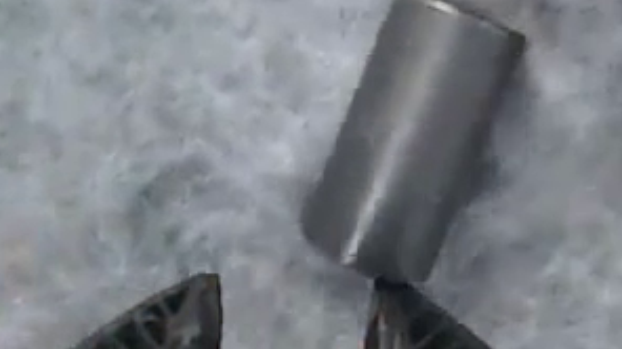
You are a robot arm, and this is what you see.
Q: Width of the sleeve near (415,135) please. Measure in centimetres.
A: The physical width of the sleeve near (415,135) comes out to 2.0 centimetres.
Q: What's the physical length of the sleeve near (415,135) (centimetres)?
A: From one end to the other, the sleeve near (415,135) is roughly 3.9 centimetres.
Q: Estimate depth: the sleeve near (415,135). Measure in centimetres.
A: The sleeve near (415,135) is at a depth of 12.9 centimetres.
